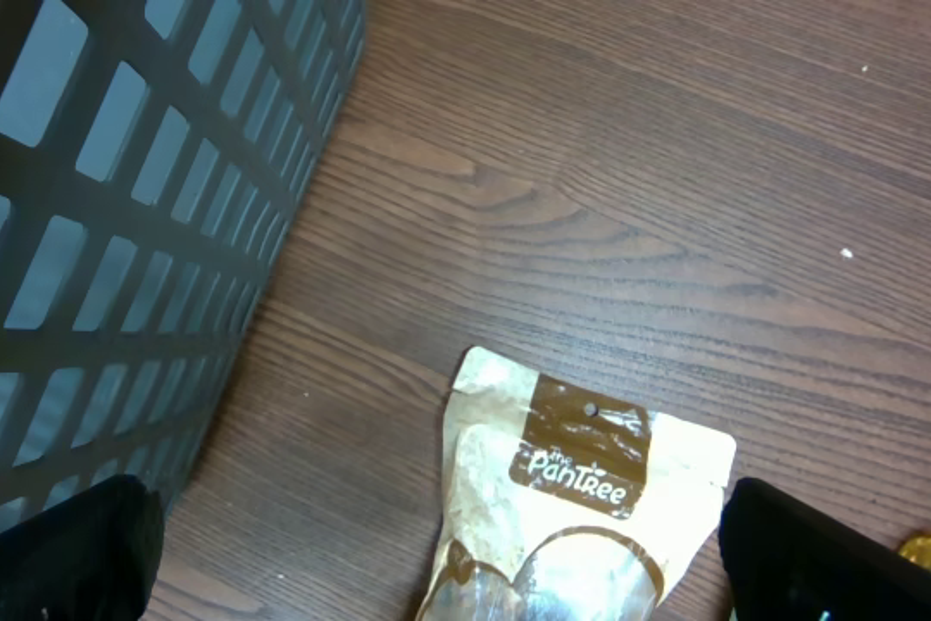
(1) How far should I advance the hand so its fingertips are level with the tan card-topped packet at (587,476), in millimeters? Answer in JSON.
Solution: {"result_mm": 160}
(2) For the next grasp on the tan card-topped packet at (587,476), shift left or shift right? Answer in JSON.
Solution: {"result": "right"}
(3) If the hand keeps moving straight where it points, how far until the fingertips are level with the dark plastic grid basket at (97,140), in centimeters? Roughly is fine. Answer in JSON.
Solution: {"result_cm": 6}
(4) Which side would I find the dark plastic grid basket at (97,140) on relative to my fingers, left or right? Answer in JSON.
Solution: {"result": "left"}
